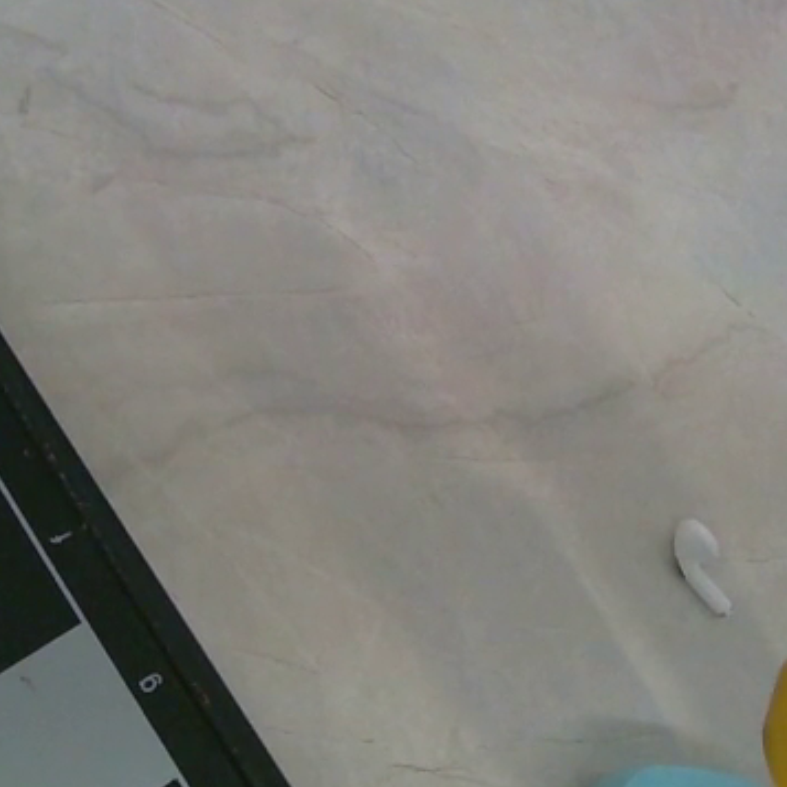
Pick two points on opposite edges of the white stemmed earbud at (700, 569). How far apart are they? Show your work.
Physical size ≈ 3.1 cm
Edges: (689, 518), (709, 609)
Size in pixels = √((709 − 689)² + (609 − 518)²) = 93 px
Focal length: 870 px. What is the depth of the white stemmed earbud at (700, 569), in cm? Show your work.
Distance from the camera = focal length × physical size / size in pixels = 870 × 3.1 / 93 = 29.0 cm
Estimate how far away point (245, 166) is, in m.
0.321
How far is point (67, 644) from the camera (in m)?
0.192
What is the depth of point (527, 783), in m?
0.250
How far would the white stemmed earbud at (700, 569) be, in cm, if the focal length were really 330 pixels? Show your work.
Distance from the camera = focal length × physical size / size in pixels = 330 × 3.1 / 93 = 11.0 cm
